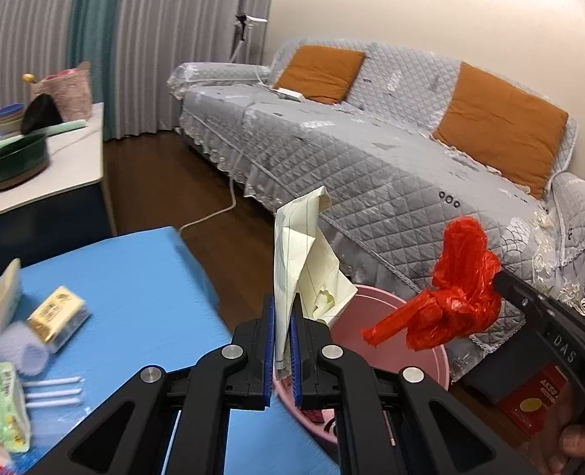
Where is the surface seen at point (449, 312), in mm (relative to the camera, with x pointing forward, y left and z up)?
(167, -119, -56)

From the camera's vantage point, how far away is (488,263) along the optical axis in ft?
0.544

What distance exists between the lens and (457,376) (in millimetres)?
477

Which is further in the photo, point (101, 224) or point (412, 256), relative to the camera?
point (412, 256)

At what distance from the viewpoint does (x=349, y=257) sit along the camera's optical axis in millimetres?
683

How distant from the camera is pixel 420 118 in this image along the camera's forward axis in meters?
0.997

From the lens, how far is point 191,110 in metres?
1.294

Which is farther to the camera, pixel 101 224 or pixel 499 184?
pixel 499 184

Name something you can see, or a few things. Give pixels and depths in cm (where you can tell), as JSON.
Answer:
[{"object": "pink basin", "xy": [431, 353], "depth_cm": 32.1}, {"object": "dark green tub", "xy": [18, 162]}, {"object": "long sofa", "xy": [368, 157], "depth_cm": 55.8}, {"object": "white cable", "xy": [215, 214]}, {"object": "crumpled paper", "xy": [306, 256], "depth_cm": 11.0}, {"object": "dark wood floor", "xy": [164, 187], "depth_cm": 113.7}]

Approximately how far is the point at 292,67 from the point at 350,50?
38.0cm

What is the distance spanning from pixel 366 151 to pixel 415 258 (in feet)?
0.864

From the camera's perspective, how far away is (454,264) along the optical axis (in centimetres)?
17.7

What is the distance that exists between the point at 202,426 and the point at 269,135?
842 mm

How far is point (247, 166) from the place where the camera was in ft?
3.136

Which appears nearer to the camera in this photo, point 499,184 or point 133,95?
point 499,184

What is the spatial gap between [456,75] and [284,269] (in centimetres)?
125.3

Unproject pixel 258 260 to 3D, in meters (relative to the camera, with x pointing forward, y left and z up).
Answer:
(0.833, 0.108, -0.073)

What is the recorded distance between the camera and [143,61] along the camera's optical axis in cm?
142.6
